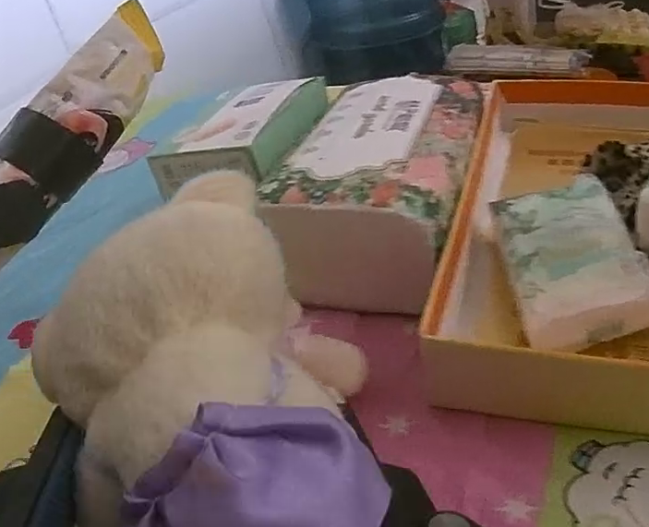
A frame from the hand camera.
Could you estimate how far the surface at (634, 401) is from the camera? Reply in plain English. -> Looking through the camera, the surface at (634, 401) is about 15.6 cm away.
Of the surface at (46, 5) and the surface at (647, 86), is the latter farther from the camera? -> no
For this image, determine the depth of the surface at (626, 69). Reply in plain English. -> The z-distance from the camera to the surface at (626, 69) is 106.3 cm.
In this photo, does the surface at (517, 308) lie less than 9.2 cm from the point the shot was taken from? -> no
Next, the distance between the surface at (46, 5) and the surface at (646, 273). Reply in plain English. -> The estimated distance from the surface at (646, 273) to the surface at (46, 5) is 62.5 cm.
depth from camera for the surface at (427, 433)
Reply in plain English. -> The surface at (427, 433) lies at roughly 18.7 cm from the camera.
